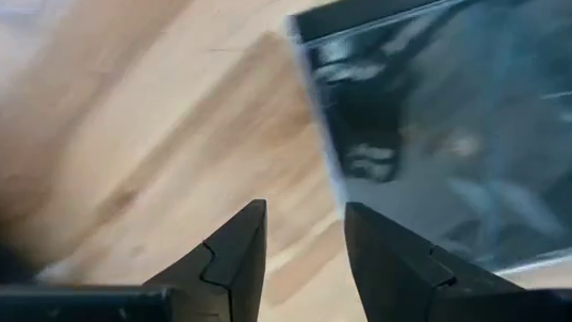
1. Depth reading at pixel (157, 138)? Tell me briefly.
16.6 cm, roughly.
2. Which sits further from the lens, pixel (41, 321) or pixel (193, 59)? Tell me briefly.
Pixel (193, 59) is deeper.
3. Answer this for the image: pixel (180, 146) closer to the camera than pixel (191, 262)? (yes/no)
no
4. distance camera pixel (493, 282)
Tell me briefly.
The camera is 6.2 cm from pixel (493, 282).
